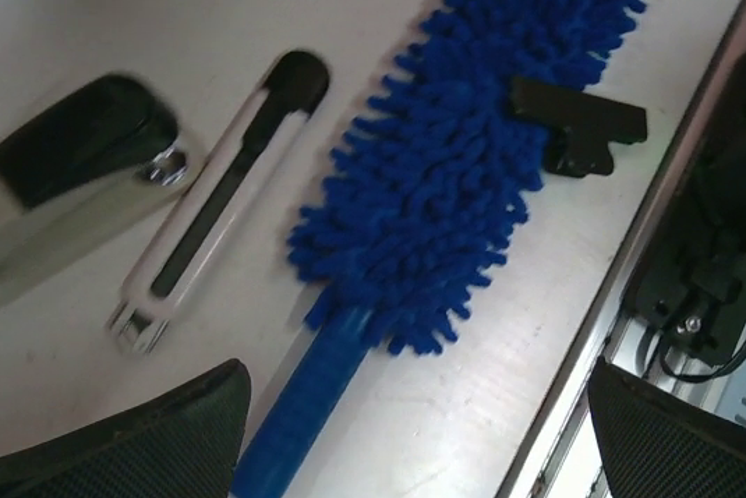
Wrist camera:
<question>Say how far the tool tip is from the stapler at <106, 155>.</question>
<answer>15.2 centimeters</answer>
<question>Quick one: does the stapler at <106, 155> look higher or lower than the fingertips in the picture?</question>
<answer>higher</answer>
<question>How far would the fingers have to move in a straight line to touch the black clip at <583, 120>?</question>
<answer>19.5 centimeters</answer>
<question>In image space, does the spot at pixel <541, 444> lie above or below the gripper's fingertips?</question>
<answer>below</answer>
